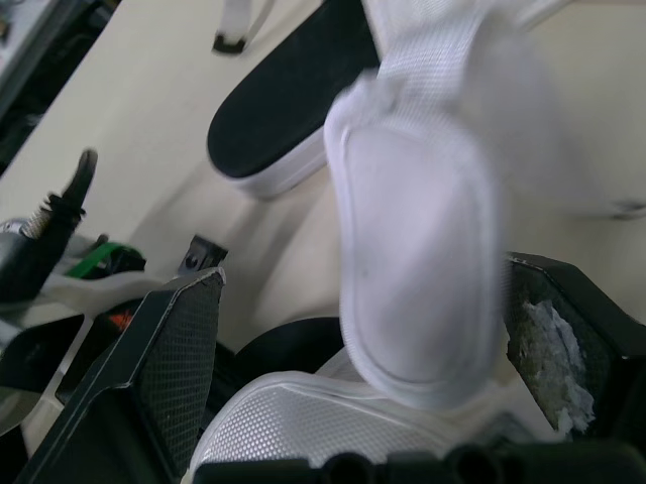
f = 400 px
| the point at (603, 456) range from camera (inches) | 2 |
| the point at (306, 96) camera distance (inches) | 8 |
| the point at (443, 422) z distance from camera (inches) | 4 |
